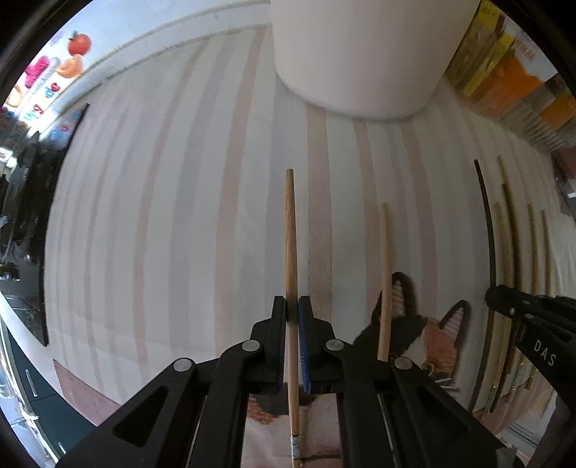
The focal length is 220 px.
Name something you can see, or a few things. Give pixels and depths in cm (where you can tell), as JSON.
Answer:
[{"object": "striped cloth", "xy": [162, 216], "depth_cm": 21.9}, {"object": "light wooden chopstick", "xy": [290, 238]}, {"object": "white container", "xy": [356, 54]}]

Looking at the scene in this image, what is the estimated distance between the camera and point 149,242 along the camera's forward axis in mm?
215

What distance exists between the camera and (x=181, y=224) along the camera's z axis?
216 mm

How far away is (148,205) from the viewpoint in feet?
0.730

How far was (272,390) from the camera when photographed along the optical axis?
2.62 inches

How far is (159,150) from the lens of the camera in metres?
0.236

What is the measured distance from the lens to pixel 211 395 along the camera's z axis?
0.168ft

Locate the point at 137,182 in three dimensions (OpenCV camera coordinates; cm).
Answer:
(-19.5, -7.6, 23.0)

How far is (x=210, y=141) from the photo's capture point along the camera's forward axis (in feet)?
0.760

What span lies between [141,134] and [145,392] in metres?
0.333

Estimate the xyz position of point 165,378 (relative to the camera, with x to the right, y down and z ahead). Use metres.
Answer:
(-0.042, 0.046, 0.056)

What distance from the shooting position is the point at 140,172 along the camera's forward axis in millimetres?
232
